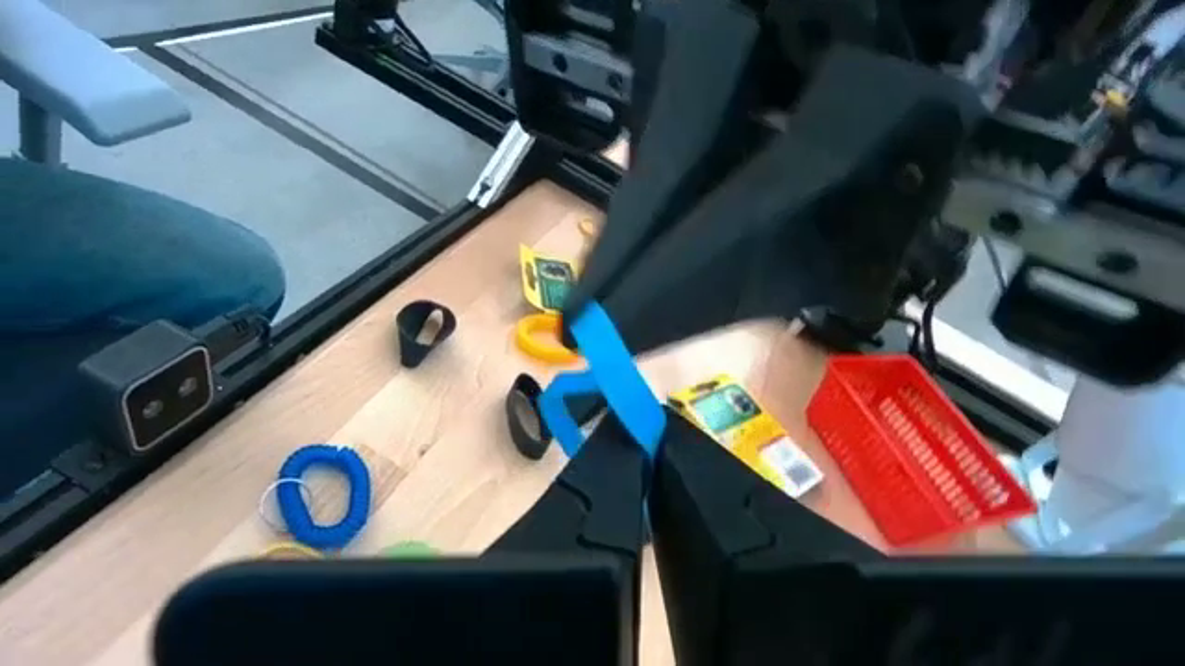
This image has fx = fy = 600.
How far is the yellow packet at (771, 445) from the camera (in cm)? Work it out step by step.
Real size ≈ 11.3 cm
Edge pixels: (694, 386), (819, 482)
Size in the image = √((819 - 694)² + (482 - 386)²) = 158 px
Depth = focal length · real size / size in the image = 600 · 11.3 / 158 = 42.9 cm
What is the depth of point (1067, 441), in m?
0.469
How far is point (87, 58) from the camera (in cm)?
54.6
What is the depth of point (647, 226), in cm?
11.7
